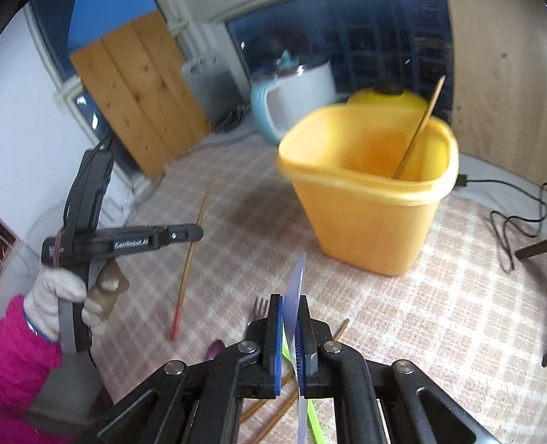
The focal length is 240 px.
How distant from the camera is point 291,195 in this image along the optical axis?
0.361 metres

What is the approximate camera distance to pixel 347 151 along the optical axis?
0.793 feet

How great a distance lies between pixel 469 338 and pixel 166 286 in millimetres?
401

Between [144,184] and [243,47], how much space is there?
19.82 inches

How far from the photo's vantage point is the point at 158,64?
0.463 metres

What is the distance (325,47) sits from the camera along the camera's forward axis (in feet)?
1.469

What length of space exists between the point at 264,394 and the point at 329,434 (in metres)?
0.171

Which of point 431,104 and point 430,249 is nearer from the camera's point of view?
point 431,104

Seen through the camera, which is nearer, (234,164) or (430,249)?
(430,249)

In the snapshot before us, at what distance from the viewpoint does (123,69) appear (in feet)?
1.318

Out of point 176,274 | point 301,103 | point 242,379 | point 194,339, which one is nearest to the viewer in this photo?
point 242,379

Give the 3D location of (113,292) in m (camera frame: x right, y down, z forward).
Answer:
(-0.166, 0.069, 0.194)

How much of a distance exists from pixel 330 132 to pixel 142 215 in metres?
0.452

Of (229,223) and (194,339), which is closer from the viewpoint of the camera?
(194,339)

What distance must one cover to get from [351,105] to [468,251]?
8.53 inches

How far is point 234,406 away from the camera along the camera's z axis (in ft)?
0.159

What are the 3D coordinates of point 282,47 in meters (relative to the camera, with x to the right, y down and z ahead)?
(0.019, -0.477, 0.510)

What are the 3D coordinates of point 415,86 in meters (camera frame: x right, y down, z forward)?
(0.305, -0.308, 0.386)

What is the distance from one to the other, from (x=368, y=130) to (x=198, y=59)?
0.594 m

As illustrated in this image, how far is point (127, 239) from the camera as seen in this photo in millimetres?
174

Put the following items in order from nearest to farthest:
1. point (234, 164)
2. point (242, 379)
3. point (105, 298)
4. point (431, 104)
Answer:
point (242, 379), point (431, 104), point (105, 298), point (234, 164)

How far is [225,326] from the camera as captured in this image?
254 millimetres

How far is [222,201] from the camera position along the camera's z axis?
1.337ft
